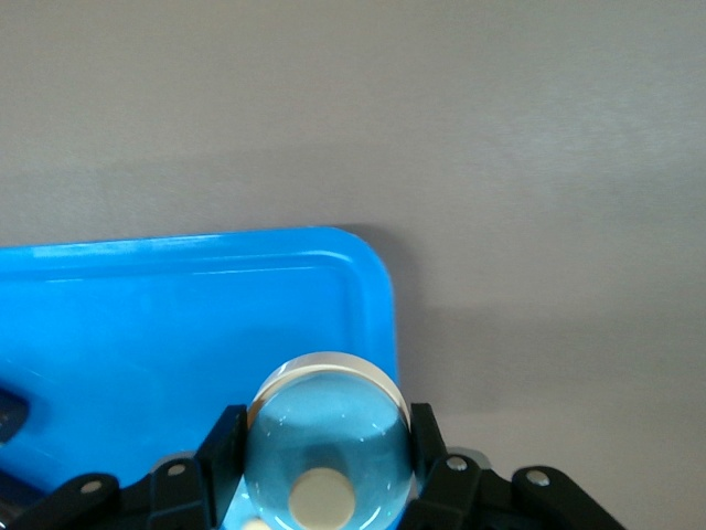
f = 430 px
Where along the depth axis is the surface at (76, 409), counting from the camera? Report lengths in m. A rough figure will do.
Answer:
0.28 m
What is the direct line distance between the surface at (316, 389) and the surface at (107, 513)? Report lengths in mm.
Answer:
64 mm
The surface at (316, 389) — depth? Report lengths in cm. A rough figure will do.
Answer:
14 cm
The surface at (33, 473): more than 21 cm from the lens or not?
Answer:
yep
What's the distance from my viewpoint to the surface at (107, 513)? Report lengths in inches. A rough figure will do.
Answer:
4 in
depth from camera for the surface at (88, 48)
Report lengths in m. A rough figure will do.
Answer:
0.24 m
